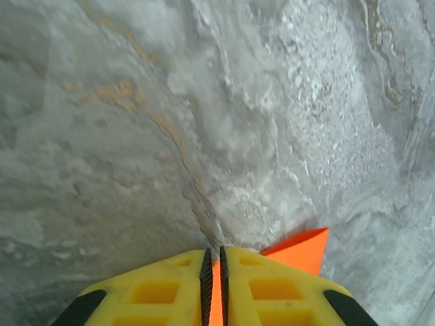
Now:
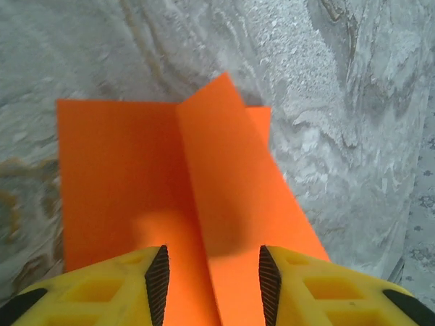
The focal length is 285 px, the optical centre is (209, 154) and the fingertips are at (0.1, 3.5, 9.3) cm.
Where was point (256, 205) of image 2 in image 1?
out of view
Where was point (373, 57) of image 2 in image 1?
out of view
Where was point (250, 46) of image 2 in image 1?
[310, 181]
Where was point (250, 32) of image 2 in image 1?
[311, 169]
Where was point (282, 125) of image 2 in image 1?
[335, 230]
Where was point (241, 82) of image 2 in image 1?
[299, 216]
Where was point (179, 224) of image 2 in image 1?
out of view
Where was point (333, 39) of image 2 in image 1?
[394, 123]
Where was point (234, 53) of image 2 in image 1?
[294, 197]
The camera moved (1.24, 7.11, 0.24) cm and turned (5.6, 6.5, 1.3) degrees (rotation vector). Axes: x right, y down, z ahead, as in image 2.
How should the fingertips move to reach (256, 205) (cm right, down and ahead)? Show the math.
Same point in image 1: out of view, so can't triangulate
Estimated depth ≈ 10.1 cm
Right of the camera = (x - centre x) · depth / focal length = (256 - 209) · 10.1 / 285 = 1.7 cm
Down from the camera = (y - centre y) · depth / focal length = (205 - 154) · 10.1 / 285 = 1.8 cm
From the fingertips = (right, down, depth) - fingertips = (1.7, 1.8, 10.1) - (0.1, 3.5, 9.3) = (1.6, -1.7, 0.8) cm
Between the fingers? maybe
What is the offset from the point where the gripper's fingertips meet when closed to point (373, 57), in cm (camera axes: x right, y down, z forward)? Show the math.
Same point in image 1: out of view, so can't triangulate
Estimated depth ≈ 24.7 cm
Right of the camera = (x - centre x) · depth / focal length = (373 - 209) · 24.7 / 285 = 14.2 cm
Down from the camera = (y - centre y) · depth / focal length = (57 - 154) · 24.7 / 285 = -8.4 cm
From the fingertips = (right, down, depth) - fingertips = (14.2, -8.4, 24.7) - (0.1, 3.5, 9.3) = (14.1, -11.9, 15.4) cm
Between the fingers? no
